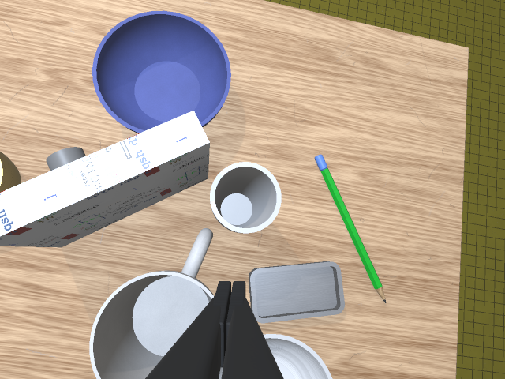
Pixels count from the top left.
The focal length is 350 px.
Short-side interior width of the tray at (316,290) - 3 cm
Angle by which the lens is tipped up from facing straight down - 12 deg
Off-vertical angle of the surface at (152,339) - 90 deg
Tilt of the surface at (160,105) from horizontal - 0 deg
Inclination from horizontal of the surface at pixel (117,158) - 0 deg
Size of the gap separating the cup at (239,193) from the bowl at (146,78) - 4 cm
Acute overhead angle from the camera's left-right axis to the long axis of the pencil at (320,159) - 66 deg
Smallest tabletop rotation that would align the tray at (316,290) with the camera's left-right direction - 5 deg
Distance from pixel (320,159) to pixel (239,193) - 8 cm
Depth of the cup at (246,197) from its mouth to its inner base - 7 cm
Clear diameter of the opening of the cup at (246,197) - 4 cm
